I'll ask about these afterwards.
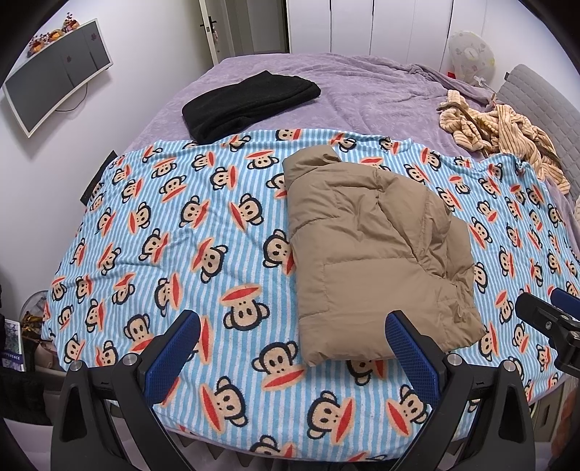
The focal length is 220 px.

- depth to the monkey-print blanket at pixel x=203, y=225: 17.0 inches
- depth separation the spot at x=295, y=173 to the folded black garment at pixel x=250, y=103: 7.9 inches
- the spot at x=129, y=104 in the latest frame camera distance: 39.9 inches
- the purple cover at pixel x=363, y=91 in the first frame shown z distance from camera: 28.1 inches
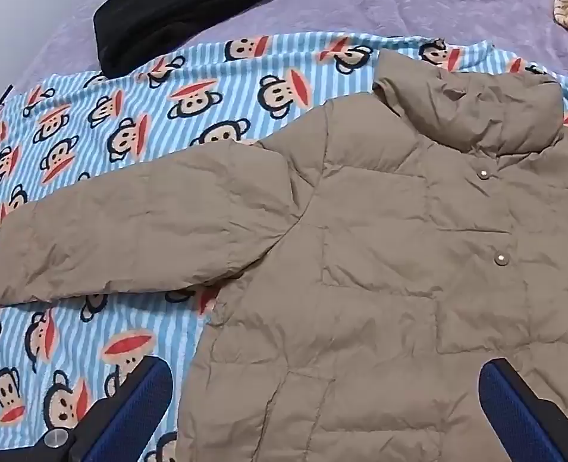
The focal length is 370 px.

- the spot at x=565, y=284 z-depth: 10.7 inches
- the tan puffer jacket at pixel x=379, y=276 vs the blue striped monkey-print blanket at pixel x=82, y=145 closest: The tan puffer jacket
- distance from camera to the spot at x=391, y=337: 10.9 inches
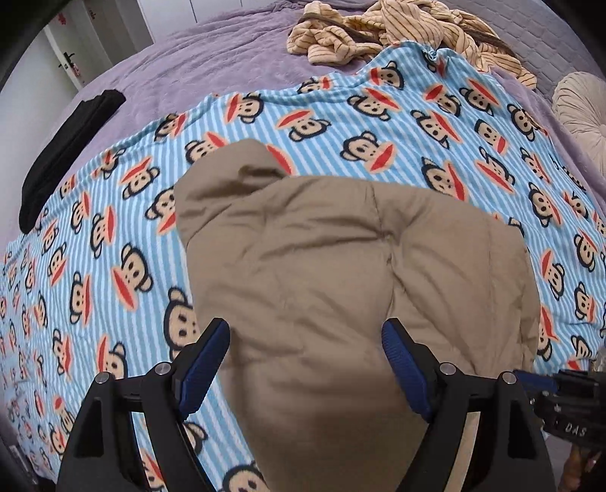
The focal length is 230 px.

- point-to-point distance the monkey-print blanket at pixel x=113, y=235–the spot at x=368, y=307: 13.9 inches
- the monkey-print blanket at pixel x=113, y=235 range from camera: 10.2 inches
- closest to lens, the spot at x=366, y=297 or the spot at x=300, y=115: The spot at x=366, y=297
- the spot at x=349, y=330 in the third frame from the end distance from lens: 9.1 inches
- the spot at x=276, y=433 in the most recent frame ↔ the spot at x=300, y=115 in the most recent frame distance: 15.9 inches
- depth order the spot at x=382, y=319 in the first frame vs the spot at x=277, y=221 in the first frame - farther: The spot at x=277, y=221 in the first frame
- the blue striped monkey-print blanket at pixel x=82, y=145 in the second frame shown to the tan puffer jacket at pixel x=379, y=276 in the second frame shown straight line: 17.8 inches
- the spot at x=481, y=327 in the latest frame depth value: 4.1 inches
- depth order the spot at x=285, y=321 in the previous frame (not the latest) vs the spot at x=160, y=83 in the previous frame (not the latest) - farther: The spot at x=160, y=83 in the previous frame (not the latest)
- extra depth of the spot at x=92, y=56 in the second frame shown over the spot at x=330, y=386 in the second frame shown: 13.7 inches
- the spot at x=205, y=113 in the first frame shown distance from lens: 22.7 inches
